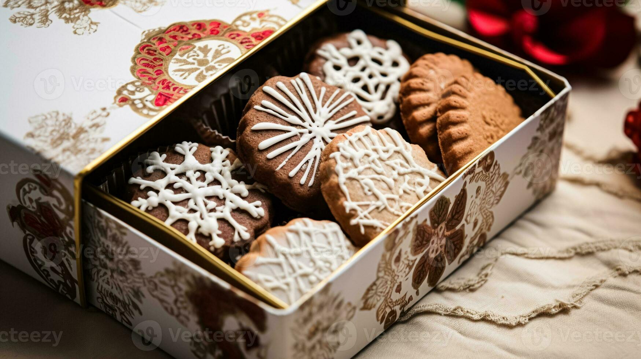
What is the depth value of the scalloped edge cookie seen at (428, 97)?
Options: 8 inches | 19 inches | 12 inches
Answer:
19 inches
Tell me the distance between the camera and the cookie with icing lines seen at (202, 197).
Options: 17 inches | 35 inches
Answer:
17 inches
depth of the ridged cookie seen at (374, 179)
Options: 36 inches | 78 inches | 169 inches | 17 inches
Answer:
17 inches
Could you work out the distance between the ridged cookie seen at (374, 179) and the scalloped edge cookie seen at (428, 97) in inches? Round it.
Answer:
3 inches
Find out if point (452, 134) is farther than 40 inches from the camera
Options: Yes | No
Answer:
No
